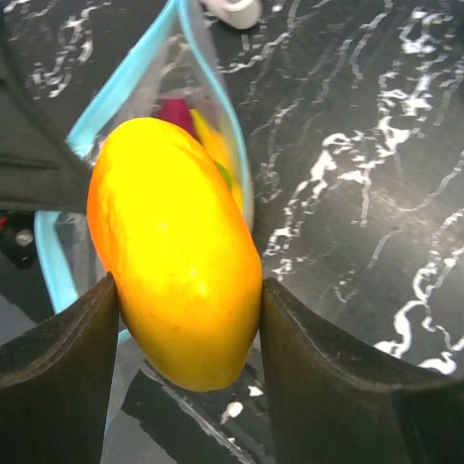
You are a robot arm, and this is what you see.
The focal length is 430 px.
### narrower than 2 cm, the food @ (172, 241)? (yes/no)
No

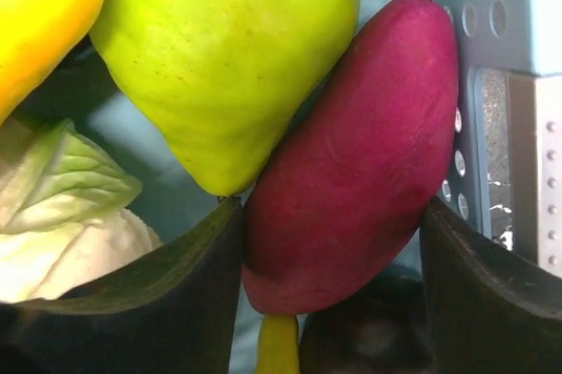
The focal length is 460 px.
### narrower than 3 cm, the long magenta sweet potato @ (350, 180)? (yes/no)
No

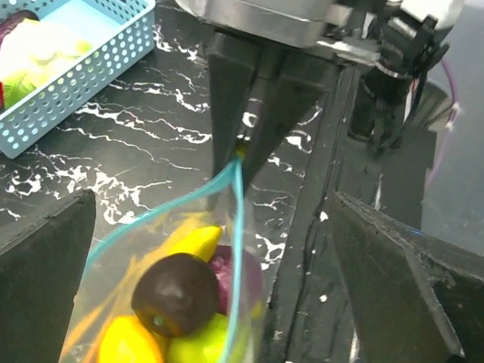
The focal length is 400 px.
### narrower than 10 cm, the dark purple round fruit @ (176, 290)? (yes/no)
Yes

